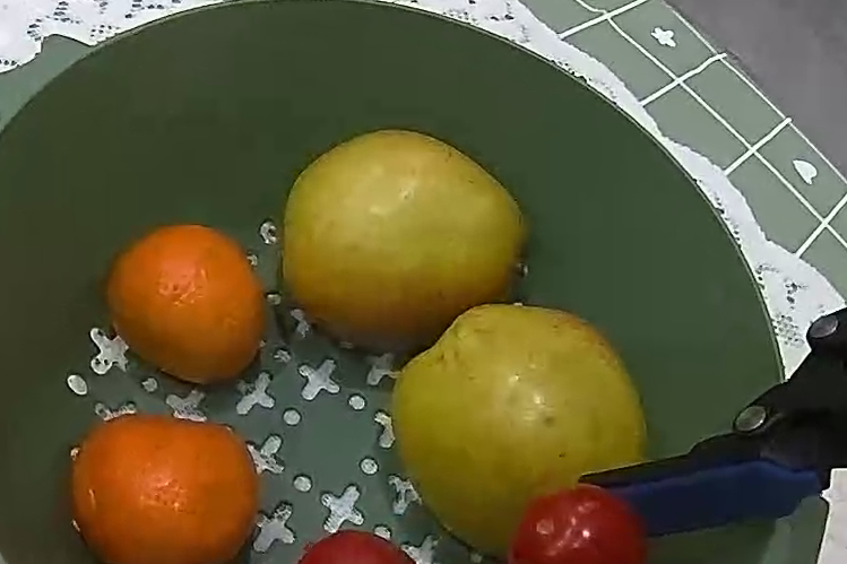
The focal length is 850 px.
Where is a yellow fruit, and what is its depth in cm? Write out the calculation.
Pixel: (519, 404)
Edges: (413, 481), (610, 347)
Apparent size = √((610 - 413)² + (481 - 347)²) = 238 px
Actual size ≈ 6.1 cm
Depth = focal length · actual size / apparent size = 850 · 6.1 / 238 = 21.8 cm
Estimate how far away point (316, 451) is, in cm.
24.5
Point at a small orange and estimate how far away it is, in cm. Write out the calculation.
Pixel: (186, 302)
Edges: (114, 263), (262, 337)
Apparent size = √((262 - 114)² + (337 - 263)²) = 165 px
Actual size ≈ 4.4 cm
Depth = focal length · actual size / apparent size = 850 · 4.4 / 165 = 22.7 cm
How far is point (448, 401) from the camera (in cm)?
20.7
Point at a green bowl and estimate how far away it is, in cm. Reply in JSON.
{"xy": [198, 113], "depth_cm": 21.8}
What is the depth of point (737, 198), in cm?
34.8
